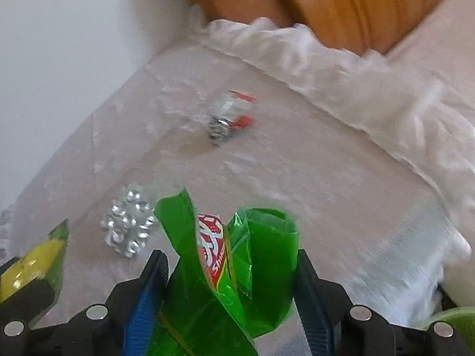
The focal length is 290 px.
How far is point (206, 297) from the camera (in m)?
0.095
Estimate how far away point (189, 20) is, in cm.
55.0
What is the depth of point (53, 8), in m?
0.426
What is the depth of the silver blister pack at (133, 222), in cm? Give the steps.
Physical size ≈ 5.5 cm
Edges: (109, 206), (151, 233)
Apparent size = √((151 − 109)² + (233 − 206)²) = 50 px
Distance from the camera = focal length × physical size / apparent size = 290 × 5.5 / 50 = 31.9 cm
